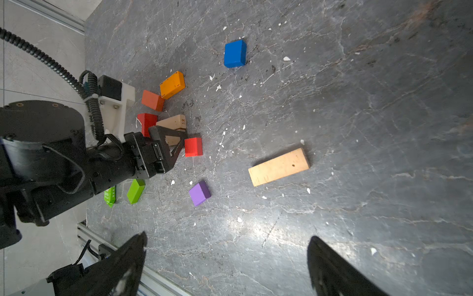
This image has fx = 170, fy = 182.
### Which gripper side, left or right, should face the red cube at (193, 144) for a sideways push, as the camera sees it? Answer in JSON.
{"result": "left"}

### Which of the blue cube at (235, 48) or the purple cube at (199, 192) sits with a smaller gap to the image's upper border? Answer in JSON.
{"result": "the blue cube"}

